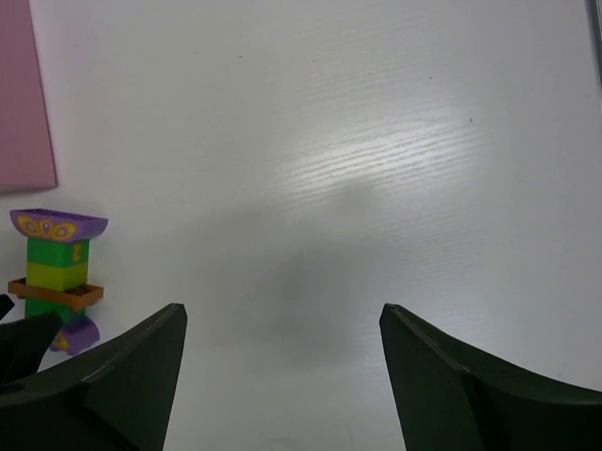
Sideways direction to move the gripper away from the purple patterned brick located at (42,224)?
right

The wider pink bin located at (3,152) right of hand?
No

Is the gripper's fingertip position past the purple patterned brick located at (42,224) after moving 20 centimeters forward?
Yes

